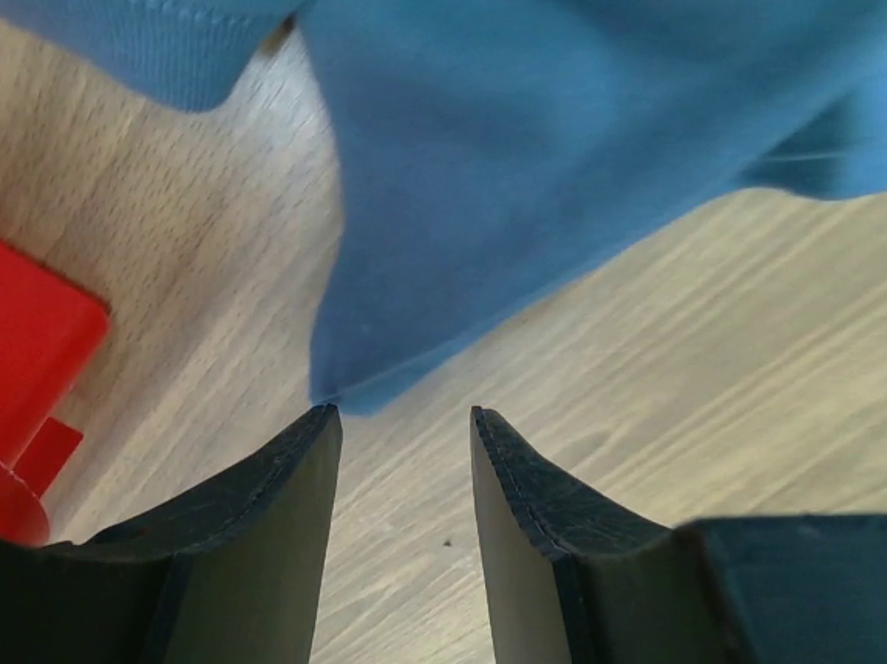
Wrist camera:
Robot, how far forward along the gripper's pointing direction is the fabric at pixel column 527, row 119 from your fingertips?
1.5 cm.

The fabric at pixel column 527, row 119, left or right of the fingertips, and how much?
Right 2.3 cm.

